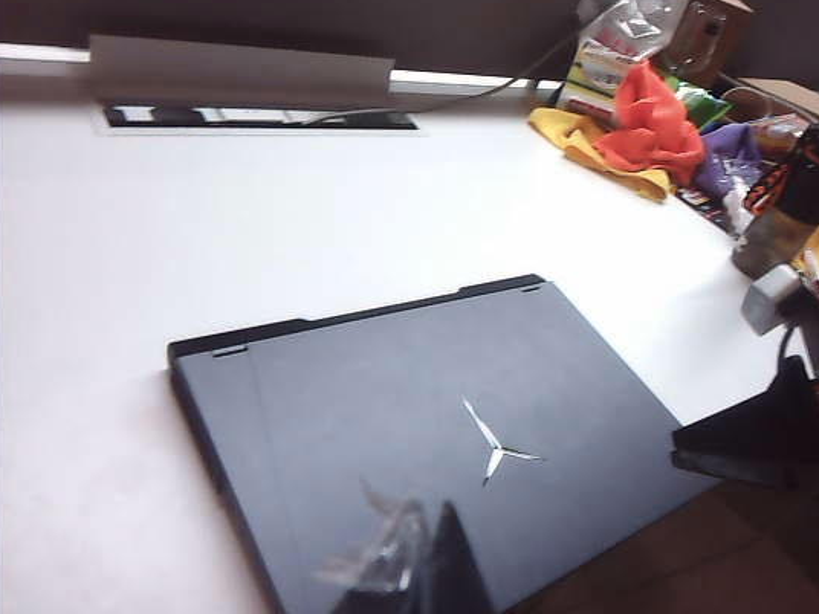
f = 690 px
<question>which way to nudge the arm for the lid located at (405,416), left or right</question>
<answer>Left.</answer>
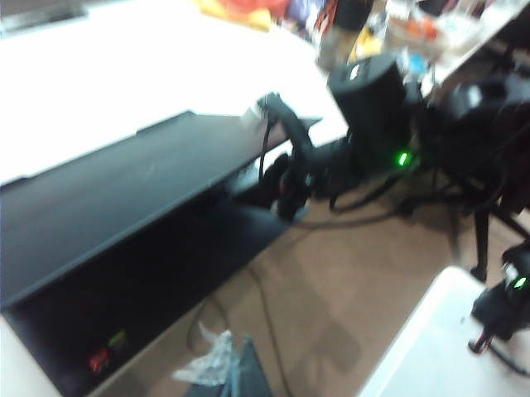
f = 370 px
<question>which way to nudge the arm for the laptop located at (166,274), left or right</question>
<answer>Left.</answer>
